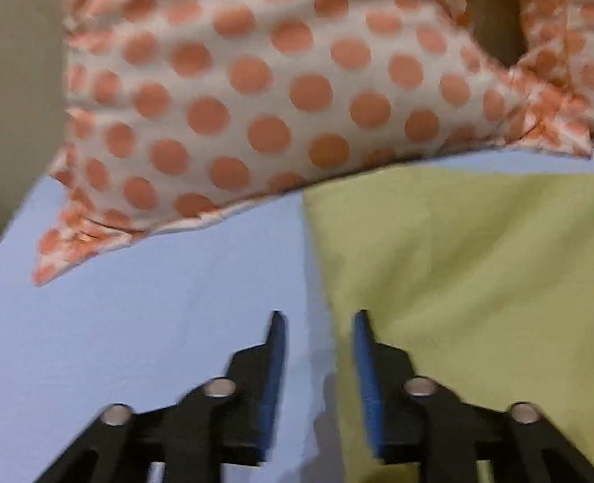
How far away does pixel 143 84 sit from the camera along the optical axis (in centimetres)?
22.2

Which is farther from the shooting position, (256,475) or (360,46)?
(360,46)

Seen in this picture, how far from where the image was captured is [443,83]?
23.2cm

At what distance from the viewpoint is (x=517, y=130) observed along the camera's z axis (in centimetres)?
25.7

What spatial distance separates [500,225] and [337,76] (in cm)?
14.9

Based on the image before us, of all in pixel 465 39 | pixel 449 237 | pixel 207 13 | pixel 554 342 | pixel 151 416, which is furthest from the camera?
pixel 465 39

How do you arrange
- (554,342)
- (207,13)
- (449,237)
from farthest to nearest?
(207,13), (449,237), (554,342)

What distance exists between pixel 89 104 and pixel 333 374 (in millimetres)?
266

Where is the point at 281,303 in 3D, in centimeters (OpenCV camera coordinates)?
(-0.9, 3.6, 20.0)

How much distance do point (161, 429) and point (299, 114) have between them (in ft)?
0.700

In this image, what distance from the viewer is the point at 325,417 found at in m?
0.150

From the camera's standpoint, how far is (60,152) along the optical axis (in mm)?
292

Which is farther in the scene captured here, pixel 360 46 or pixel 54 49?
pixel 54 49

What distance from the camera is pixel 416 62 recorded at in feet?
0.751

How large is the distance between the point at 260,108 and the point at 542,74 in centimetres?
29.3

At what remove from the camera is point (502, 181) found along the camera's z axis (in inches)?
7.43

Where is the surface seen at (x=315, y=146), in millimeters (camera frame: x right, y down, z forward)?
(13, -68, 244)

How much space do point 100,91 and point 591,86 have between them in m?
0.438

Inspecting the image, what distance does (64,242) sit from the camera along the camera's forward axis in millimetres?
277

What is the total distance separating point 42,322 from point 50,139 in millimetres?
355

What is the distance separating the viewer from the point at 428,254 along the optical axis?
0.160m

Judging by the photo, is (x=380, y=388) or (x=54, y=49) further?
(x=54, y=49)

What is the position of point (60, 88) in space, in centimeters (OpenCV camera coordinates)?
(-34.0, -21.3, 37.4)
